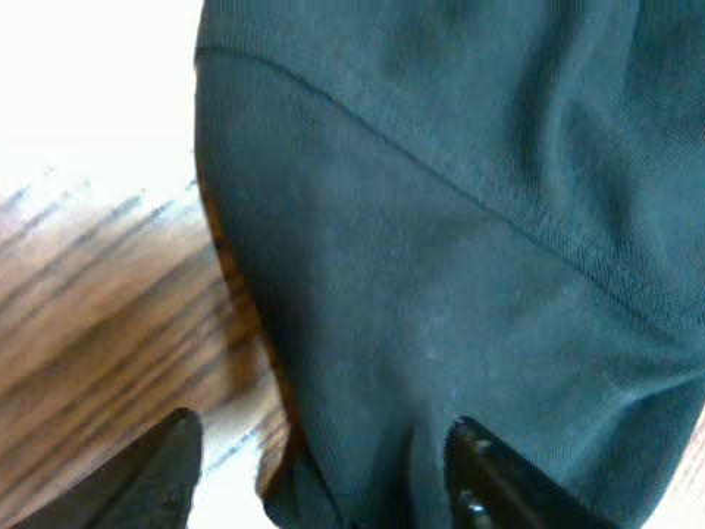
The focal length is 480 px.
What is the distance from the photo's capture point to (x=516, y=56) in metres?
0.135

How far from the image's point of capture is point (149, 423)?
0.341 ft

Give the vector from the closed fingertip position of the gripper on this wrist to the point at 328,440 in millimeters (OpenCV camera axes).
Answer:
(0, 8, 18)

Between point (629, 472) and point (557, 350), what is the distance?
52 millimetres

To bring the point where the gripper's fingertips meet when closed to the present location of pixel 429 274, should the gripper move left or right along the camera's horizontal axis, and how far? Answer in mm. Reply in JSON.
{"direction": "right", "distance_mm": 25}

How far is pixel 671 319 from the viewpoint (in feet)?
0.503

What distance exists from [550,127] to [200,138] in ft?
0.306

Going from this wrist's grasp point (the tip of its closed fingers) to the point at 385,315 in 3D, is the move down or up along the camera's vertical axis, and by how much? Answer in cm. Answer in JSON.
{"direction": "up", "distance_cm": 2.1}

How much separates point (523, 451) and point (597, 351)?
38 mm

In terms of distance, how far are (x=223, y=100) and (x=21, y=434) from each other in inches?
3.25

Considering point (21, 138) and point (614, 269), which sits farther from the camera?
point (614, 269)

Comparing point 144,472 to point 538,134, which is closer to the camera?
point 144,472

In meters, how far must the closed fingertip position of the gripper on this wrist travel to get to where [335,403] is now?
0.019

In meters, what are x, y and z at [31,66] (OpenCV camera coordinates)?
(-0.065, -0.040, 0.092)

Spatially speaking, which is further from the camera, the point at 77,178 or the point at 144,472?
the point at 77,178

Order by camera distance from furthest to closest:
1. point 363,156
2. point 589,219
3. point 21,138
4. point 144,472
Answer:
1. point 589,219
2. point 363,156
3. point 21,138
4. point 144,472

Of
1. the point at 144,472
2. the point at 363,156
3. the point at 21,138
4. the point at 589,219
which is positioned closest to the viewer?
the point at 144,472

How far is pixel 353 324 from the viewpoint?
115 millimetres

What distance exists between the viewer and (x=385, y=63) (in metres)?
0.120

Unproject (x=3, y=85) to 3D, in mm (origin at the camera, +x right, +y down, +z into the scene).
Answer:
(-69, -35, 90)

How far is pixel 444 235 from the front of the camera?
0.408 feet

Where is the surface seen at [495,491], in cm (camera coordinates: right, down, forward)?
(2.1, 3.3, 7.0)

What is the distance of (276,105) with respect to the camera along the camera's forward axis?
0.356 feet

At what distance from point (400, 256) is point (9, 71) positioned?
0.303ft

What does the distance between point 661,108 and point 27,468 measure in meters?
0.200

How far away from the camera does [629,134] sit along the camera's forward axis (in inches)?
5.70

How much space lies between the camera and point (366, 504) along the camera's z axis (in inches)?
4.63
